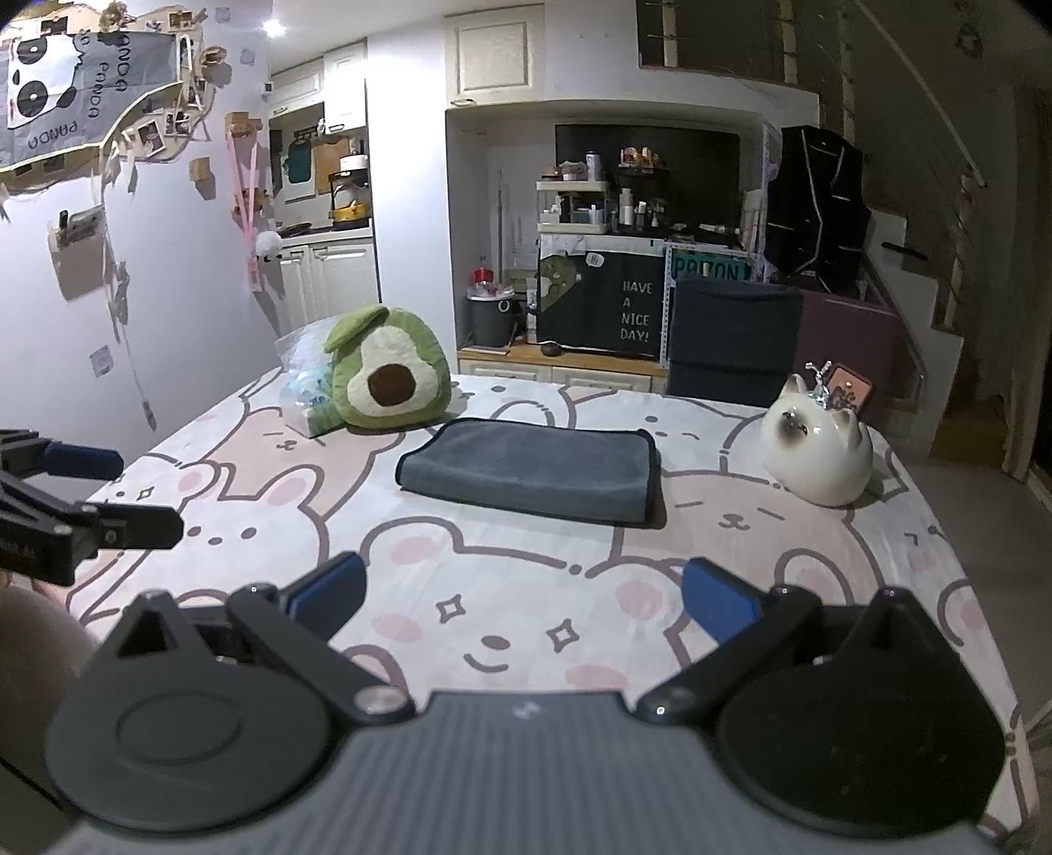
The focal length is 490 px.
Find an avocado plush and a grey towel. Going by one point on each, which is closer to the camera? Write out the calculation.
Avocado plush: at (388, 366), depth: about 68.2 cm
Grey towel: at (590, 476), depth: about 57.1 cm
Comparison: 57.1 < 68.2
Closer to the camera: grey towel
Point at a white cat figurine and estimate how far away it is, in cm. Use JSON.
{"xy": [816, 452], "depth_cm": 50.7}
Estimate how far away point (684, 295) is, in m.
1.25
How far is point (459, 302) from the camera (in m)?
2.43
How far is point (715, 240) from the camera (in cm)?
211.9
